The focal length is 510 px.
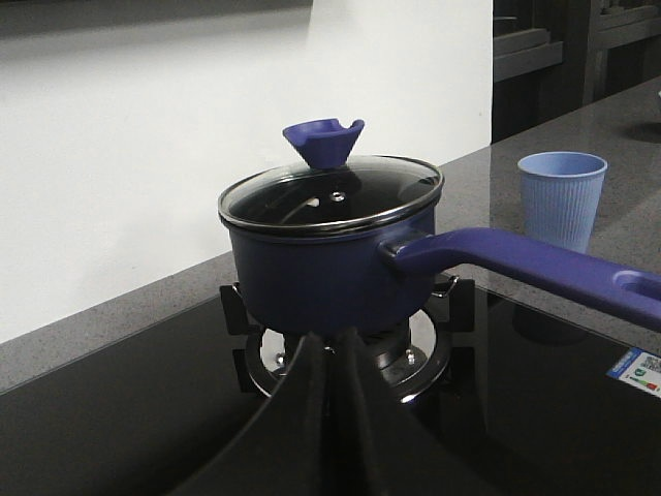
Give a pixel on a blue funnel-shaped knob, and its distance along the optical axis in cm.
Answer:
(322, 141), 33.5 cm

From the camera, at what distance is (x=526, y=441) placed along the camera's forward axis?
12.90 inches

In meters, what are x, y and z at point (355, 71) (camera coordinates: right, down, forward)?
(0.034, -0.214, 0.709)

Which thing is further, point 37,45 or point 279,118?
point 279,118

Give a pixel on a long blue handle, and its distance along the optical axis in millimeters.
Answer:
[537, 264], 228 millimeters

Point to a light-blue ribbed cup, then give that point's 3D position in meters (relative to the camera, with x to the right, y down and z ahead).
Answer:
(560,199), at (0.216, -0.024, 0.481)

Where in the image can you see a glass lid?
[331,195]

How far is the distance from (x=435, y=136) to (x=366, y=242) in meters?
0.591

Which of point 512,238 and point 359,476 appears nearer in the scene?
point 359,476

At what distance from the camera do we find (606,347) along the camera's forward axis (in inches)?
15.87

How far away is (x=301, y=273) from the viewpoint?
0.308m

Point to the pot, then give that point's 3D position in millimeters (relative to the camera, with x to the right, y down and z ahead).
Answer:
[321,271], at (-6, 28, 306)

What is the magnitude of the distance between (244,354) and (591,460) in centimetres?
26.7

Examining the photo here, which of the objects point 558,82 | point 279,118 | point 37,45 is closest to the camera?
point 37,45

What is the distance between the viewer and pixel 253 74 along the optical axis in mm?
614

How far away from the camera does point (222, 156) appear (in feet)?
2.034

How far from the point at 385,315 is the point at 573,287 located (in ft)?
0.450

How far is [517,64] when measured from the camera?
148.8cm

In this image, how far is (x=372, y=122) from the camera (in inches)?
29.66

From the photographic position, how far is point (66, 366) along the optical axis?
0.449m

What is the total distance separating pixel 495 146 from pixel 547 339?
0.584 m

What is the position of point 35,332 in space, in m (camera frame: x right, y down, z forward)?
(-0.290, 0.105, 0.500)
